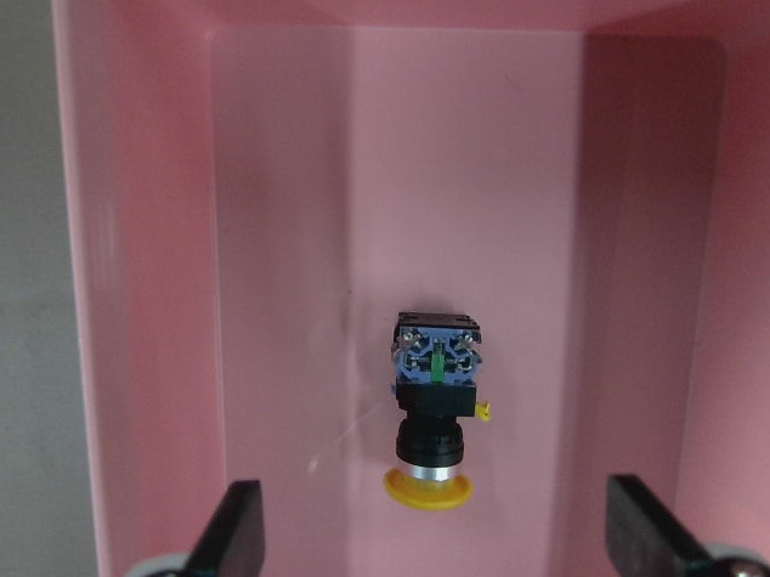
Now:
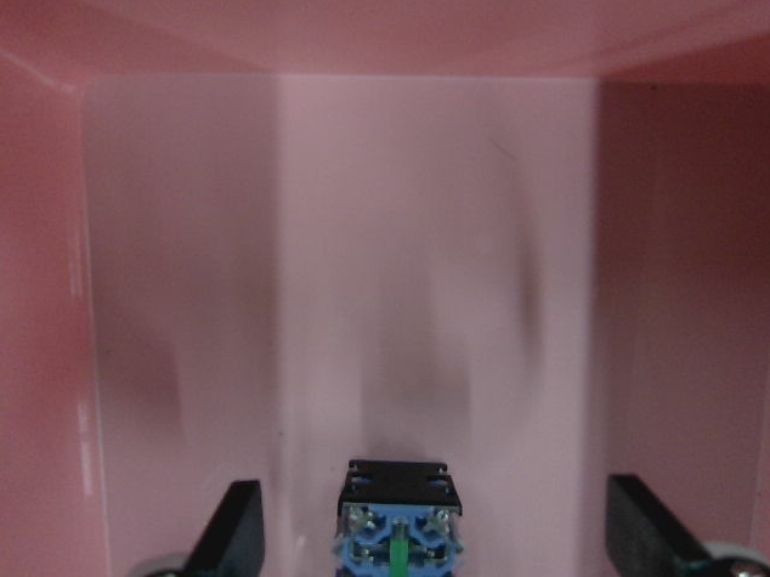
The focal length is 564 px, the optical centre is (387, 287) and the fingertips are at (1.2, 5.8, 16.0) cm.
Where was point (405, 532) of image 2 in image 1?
[442, 348]
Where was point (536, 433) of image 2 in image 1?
[534, 294]
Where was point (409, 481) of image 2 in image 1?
[444, 319]
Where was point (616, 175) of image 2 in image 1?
[597, 105]
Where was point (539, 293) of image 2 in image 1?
[539, 192]
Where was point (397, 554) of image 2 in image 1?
[437, 363]
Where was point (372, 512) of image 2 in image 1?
[419, 333]
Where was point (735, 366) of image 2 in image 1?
[682, 249]
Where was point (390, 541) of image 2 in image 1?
[432, 354]
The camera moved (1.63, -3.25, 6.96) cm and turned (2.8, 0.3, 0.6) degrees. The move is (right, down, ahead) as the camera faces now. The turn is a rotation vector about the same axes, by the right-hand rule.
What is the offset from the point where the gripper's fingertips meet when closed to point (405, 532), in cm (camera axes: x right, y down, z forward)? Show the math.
Same point in image 1: (442, 348)
Lens distortion: small
With the camera's turn undone = (442, 348) rotated by (-2.8, -0.3, -0.6) degrees = (440, 375)
Parallax in y = 375 - 532 = -157 px
Pixels from centre = 375 - 287 = 88 px
Depth = (focal length * move down - pixels from centre * move ahead) / parallax = (564 * (-3.25) - 88 * 6.96) / (-157) = (-1833 - 612.48) / (-157) = -2445.48 / (-157) = 15.6 cm
Right of the camera = (x - centre x) * depth / focal length = (405 - 387) * 15.6 / 564 = 0.5 cm
Down from the camera = (y - centre y) * depth / focal length = (532 - 287) * 15.6 / 564 = 6.8 cm
Offset = (right, down, depth) - fingertips = (0.5, 6.8, 15.6) - (1.2, 5.8, 16.0) = (-0.7, 1.0, -0.4) cm
If I closed now, would that point be between the fingertips? yes
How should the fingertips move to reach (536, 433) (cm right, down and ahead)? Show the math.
Same point in image 1: (534, 294)
Lens distortion: small
With the camera's turn undone = (534, 294) rotated by (-2.8, -0.3, -0.6) degrees = (531, 320)
Parallax in y = 320 - 433 = -113 px
Pixels from centre = 320 - 287 = 33 px
Depth = (focal length * move down - pixels from centre * move ahead) / parallax = (564 * (-3.25) - 33 * 6.96) / (-113) = (-1833 - 229.68) / (-113) = -2062.68 / (-113) = 18.3 cm
Right of the camera = (x - centre x) * depth / focal length = (536 - 387) * 18.3 / 564 = 4.8 cm
Down from the camera = (y - centre y) * depth / focal length = (433 - 287) * 18.3 / 564 = 4.7 cm
Offset = (right, down, depth) - fingertips = (4.8, 4.7, 18.3) - (1.2, 5.8, 16.0) = (3.6, -1.1, 2.3) cm
If I closed now, would that point be between the fingertips? no
